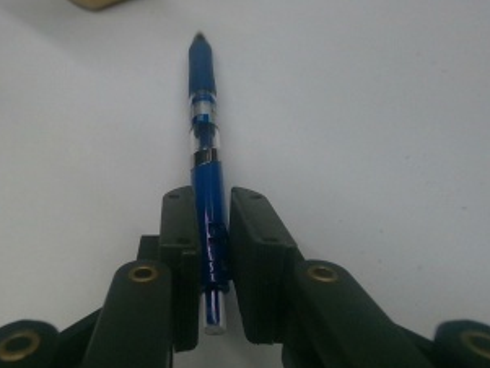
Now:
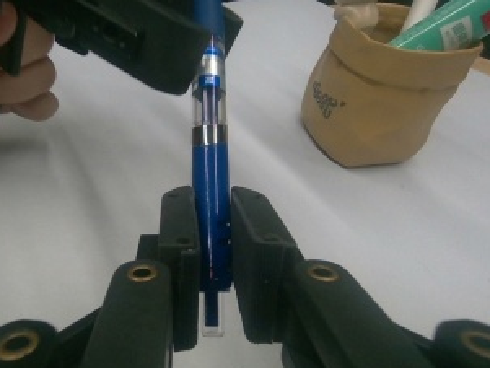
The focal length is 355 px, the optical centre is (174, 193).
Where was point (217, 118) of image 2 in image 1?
moved
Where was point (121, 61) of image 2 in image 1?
moved
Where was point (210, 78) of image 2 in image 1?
moved
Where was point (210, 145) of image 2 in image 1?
moved
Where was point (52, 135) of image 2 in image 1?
out of view
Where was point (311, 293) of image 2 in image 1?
on the gripper
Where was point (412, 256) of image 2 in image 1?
[147, 77]
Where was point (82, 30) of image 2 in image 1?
moved
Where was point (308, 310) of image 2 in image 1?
on the gripper
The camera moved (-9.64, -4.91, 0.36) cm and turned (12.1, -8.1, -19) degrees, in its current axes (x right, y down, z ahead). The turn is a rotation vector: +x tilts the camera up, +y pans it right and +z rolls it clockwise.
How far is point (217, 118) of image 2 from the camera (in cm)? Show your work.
In image 1: it moved, so can't triangulate
Depth by eye ≈ 10.0 cm
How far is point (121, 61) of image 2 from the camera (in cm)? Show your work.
In image 1: it moved, so can't triangulate
Depth by eye ≈ 11.9 cm
